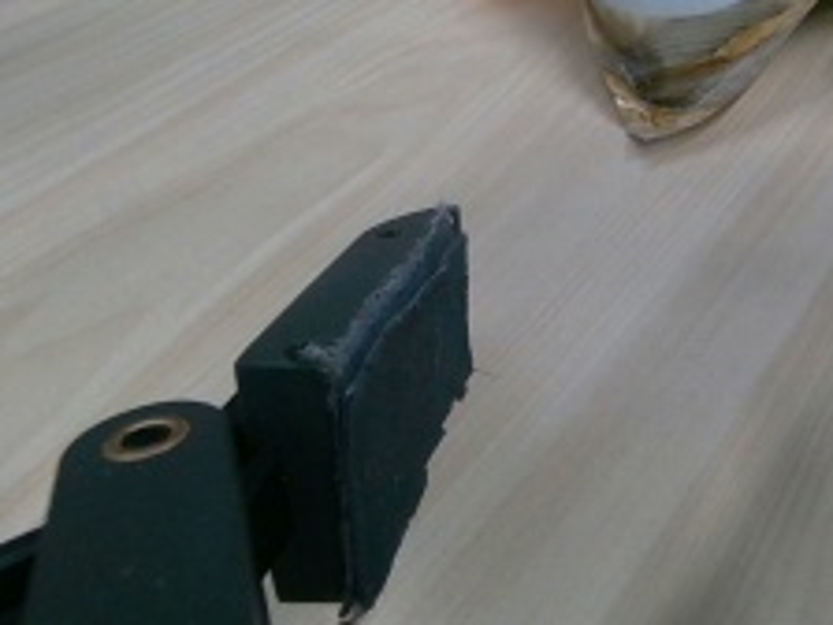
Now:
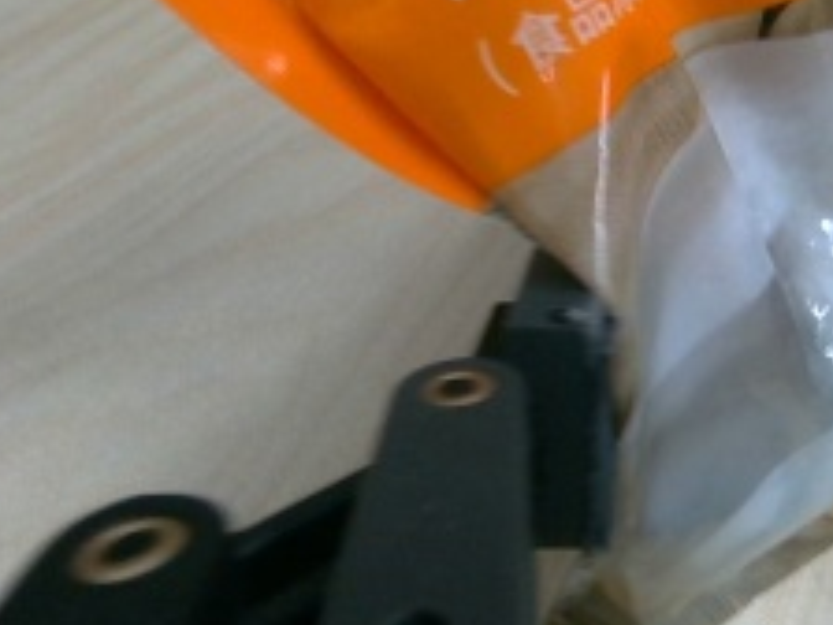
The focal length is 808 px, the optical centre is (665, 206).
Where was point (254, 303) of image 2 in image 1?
[497, 24]
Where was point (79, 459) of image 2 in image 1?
[424, 79]
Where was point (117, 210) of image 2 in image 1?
out of view
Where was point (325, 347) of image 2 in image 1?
[534, 39]
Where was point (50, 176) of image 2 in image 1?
out of view
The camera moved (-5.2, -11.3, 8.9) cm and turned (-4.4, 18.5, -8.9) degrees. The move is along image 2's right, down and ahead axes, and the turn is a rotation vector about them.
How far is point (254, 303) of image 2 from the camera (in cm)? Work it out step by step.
Match in image 1: (497, 24)
Lens distortion: small
Without the rotation = (497, 24) rotated by (4.4, -18.5, 8.9) degrees = (229, -121)
Shift in y = -121 - 303 = -424 px
Pixels from centre = -121 - 206 = -327 px
Depth = (focal length * move down - pixels from centre * move ahead) / shift = (808 * (-11.3) - (-327) * 8.9) / (-424) = (-9130.4 - (-2910.3)) / (-424) = -6220.1 / (-424) = 14.7 cm
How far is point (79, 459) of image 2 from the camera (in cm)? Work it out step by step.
Match in image 1: (424, 79)
Lens distortion: small
Without the rotation = (424, 79) rotated by (4.4, -18.5, 8.9) degrees = (124, -79)
Shift in y = -79 - 459 = -538 px
Pixels from centre = -79 - 206 = -285 px
Depth = (focal length * move down - pixels from centre * move ahead) / shift = (808 * (-11.3) - (-285) * 8.9) / (-538) = (-9130.4 - (-2536.5)) / (-538) = -6593.9 / (-538) = 12.3 cm
